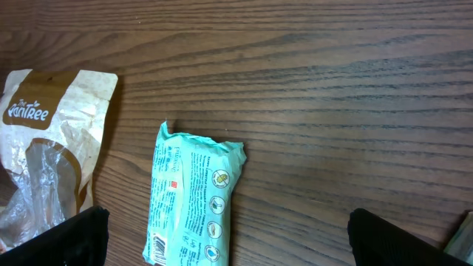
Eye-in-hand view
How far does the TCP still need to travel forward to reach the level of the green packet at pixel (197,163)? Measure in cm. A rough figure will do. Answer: 8 centimeters
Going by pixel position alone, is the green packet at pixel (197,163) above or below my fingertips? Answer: above
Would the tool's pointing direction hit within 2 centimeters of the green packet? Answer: no
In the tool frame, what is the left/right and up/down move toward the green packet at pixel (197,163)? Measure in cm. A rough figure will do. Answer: left 3 centimeters; down 2 centimeters
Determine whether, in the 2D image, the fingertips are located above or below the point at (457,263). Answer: above
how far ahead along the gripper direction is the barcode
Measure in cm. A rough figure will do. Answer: 6 centimeters
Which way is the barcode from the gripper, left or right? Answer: left
